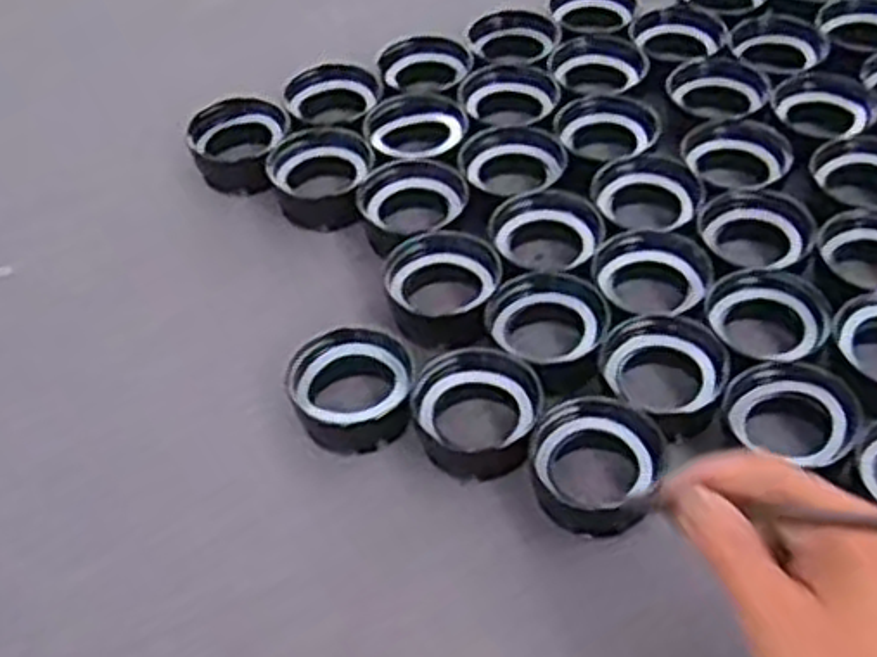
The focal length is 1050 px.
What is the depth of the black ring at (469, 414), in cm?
56.3
